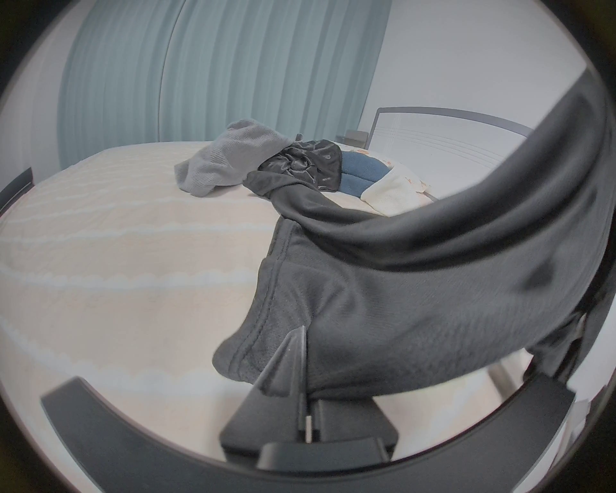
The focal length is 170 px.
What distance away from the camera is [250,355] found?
0.256 feet

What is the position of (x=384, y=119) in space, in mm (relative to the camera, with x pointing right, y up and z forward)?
(519, 861, 900)

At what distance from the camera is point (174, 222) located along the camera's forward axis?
6.40 inches

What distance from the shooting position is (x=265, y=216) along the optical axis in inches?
8.48

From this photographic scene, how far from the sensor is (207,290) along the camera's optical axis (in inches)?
4.35

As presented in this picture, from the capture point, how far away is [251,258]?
148 mm

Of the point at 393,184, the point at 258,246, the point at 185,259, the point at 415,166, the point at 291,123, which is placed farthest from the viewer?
the point at 291,123

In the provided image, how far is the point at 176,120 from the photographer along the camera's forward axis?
902 millimetres

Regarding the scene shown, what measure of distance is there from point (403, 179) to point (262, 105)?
132.0 centimetres

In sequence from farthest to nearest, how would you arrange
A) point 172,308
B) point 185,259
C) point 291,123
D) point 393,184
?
1. point 291,123
2. point 393,184
3. point 185,259
4. point 172,308

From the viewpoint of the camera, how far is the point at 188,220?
0.561 ft

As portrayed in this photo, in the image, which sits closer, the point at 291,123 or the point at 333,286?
the point at 333,286

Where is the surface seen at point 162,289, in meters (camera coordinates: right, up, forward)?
(-0.110, -0.033, 0.099)

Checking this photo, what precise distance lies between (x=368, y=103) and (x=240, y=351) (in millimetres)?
1729

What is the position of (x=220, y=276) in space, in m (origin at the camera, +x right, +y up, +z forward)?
(-0.071, -0.025, 0.124)

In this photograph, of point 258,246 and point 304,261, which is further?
point 258,246

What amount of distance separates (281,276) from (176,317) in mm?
80

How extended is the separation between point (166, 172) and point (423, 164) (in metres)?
0.99

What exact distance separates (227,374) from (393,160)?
33.40 inches

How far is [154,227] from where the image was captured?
146 mm

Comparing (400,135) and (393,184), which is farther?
(400,135)

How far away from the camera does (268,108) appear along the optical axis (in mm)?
1053

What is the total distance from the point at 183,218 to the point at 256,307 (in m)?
0.15
